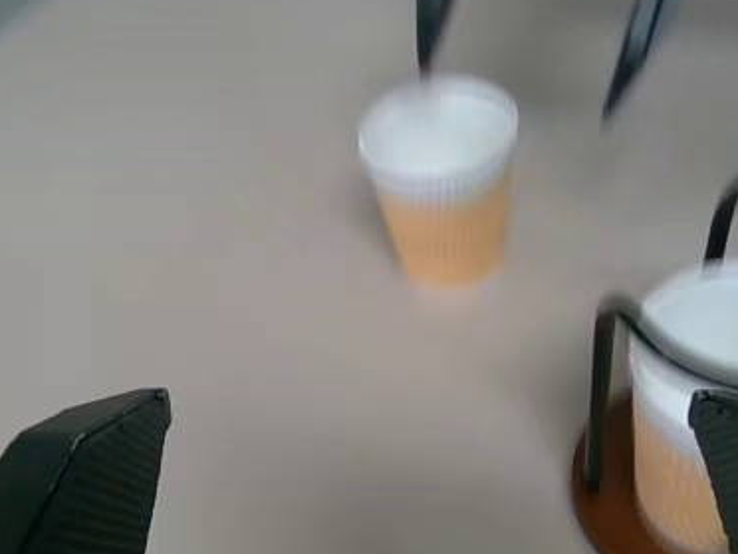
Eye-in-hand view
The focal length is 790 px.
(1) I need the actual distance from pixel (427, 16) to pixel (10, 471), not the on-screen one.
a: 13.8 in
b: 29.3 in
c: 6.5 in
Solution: a
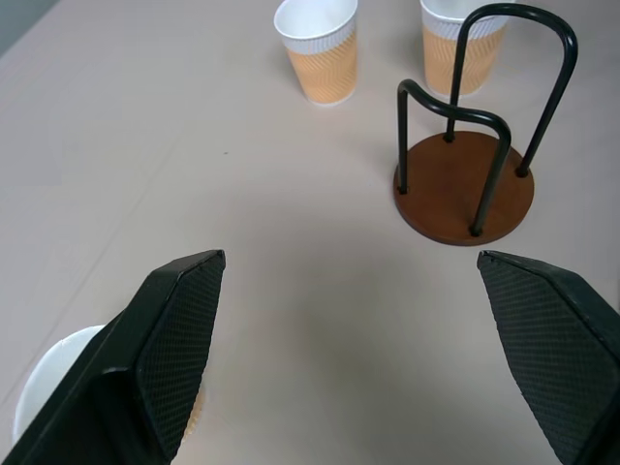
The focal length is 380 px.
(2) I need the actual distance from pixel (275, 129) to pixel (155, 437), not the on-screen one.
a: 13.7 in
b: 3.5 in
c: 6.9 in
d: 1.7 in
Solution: a
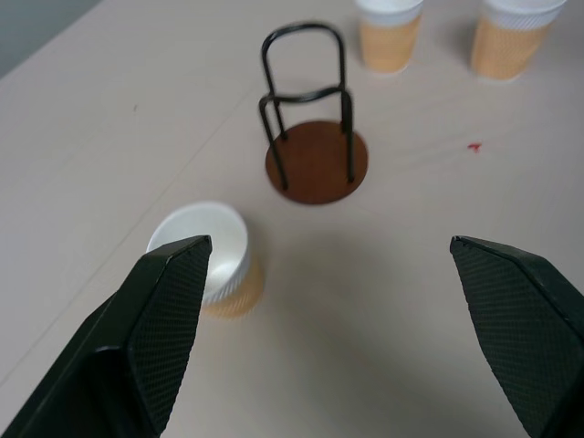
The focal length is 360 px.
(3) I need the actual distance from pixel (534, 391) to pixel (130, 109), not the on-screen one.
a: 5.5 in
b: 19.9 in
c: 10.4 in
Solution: b
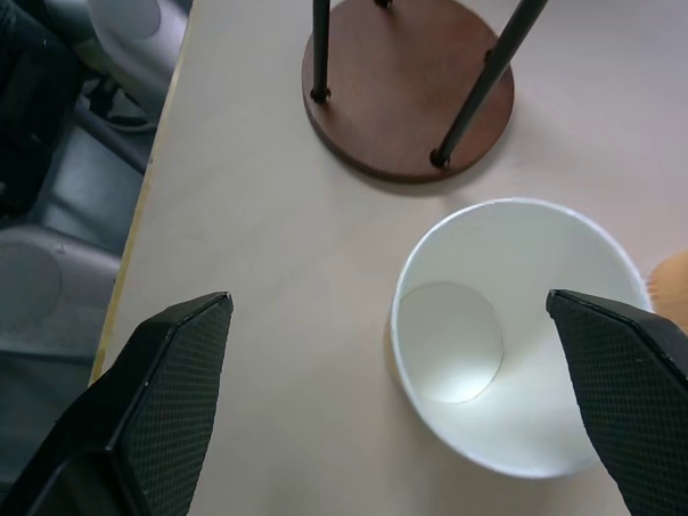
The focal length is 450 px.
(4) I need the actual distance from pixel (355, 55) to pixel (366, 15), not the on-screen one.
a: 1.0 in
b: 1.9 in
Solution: a
